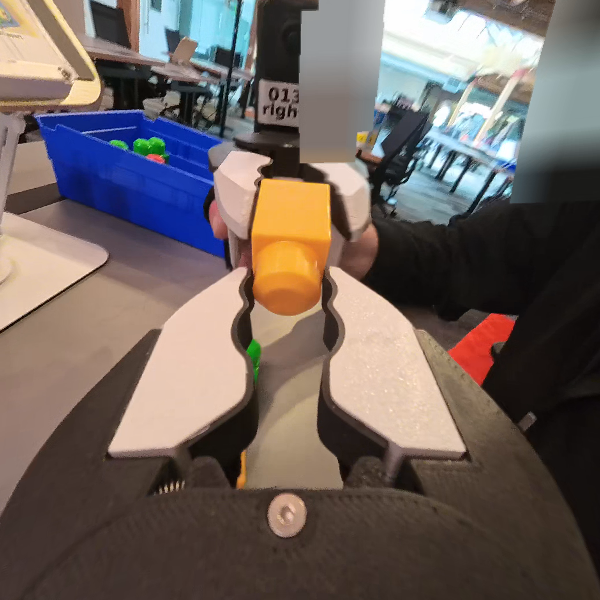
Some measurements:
The scene depth at the blue plastic bin seen at 130,173 is 384 millimetres.
The white tablet stand seen at 2,182 sits 295 millimetres from the camera.
In camera coordinates, the grey tabletop seen at 49,348 has a depth of 252 millimetres.
The grey tabletop seen at 49,348 and the point at 495,452 sit about 310 millimetres from each other.
